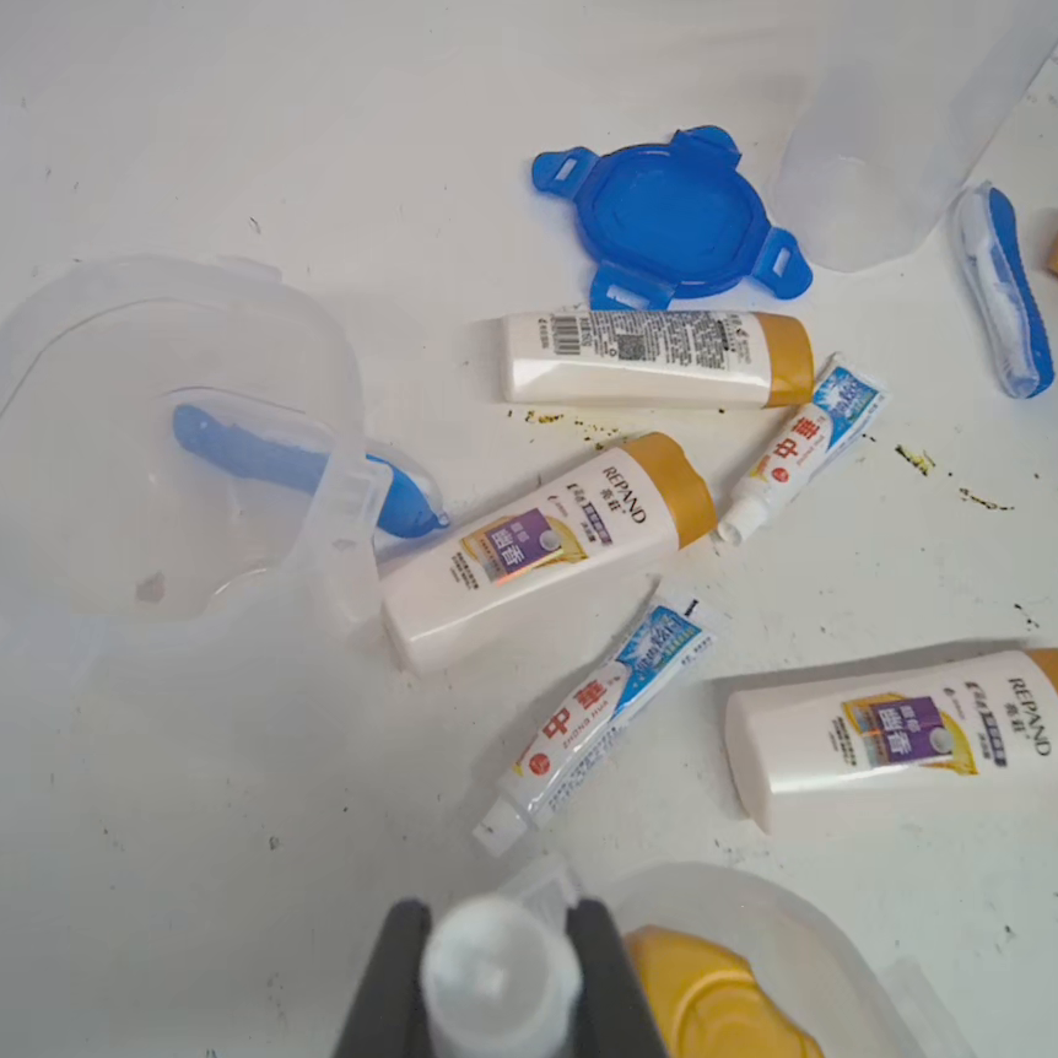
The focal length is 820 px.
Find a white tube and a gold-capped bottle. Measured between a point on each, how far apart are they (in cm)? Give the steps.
White tube: pixel (503, 1014), depth ≈ 6.9 cm
Gold-capped bottle: pixel (730, 1057), depth ≈ 12.6 cm
Difference across the image ≈ 5.6 cm
Depth difference = 12.6 - 6.9 = 5.7 cm
Distance = √(difference across the image² + depth difference²) = √(5.6² + 5.7²) = 8.0 cm
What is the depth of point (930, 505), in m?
0.317
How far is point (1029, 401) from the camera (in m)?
0.341
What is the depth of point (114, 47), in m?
0.429
